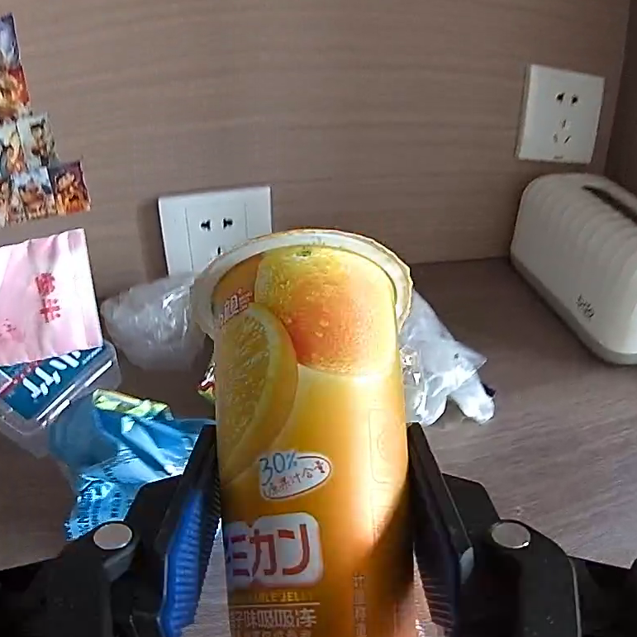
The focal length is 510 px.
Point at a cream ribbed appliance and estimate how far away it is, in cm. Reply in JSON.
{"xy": [610, 263], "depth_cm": 31.0}
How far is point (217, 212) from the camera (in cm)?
37.4
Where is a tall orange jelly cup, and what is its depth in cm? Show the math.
Location: (314, 402)
Endpoints: (218, 454), (407, 450)
Size in pixels = √((407 - 218)² + (454 - 450)²) = 189 px
True size ≈ 3.8 cm
Distance = focal length × true size / size in pixels = 510 × 3.8 / 189 = 10.3 cm
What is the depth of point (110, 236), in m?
0.375
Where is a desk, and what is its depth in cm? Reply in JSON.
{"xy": [601, 477], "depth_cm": 25.3}
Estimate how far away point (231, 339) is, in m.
0.108
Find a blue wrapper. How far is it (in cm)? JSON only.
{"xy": [116, 462], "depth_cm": 20.2}
